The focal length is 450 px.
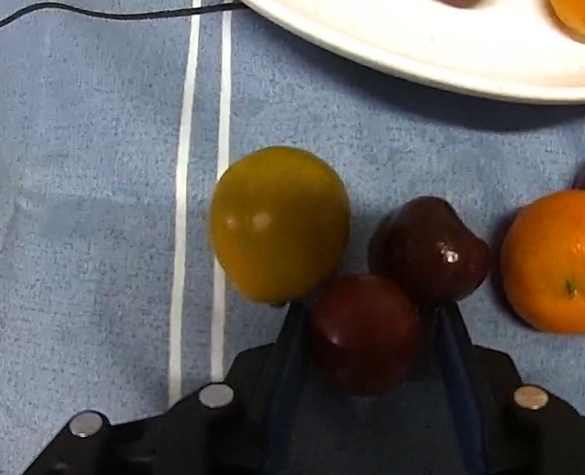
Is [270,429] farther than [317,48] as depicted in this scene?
No

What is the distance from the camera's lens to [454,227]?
0.12 metres

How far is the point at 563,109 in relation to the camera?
14.3cm

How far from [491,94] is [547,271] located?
0.172 feet

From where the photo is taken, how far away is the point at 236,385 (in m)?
0.09

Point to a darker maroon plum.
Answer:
(433, 251)

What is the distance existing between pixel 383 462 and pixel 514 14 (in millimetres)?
174

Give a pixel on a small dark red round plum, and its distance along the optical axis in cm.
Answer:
[365,334], 10.4 cm

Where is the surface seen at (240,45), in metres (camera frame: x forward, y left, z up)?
(0.152, 0.021, 0.069)

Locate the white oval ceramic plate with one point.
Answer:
(336, 17)

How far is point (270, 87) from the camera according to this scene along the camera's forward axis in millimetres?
148

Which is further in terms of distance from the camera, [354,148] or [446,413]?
[354,148]

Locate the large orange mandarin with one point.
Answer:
(574, 273)

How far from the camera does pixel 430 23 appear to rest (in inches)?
5.77

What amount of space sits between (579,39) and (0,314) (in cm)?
24.8

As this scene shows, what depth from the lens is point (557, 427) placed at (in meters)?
0.06

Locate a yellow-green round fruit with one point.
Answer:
[278,233]

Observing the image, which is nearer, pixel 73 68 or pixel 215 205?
pixel 215 205

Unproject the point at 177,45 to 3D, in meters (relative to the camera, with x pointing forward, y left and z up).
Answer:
(0.152, 0.045, 0.070)

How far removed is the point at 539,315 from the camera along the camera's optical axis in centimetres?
10.9

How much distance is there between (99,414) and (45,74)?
133mm

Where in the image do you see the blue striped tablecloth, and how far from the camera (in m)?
(11, 176), 0.139 m

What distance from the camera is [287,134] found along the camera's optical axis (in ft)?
0.47
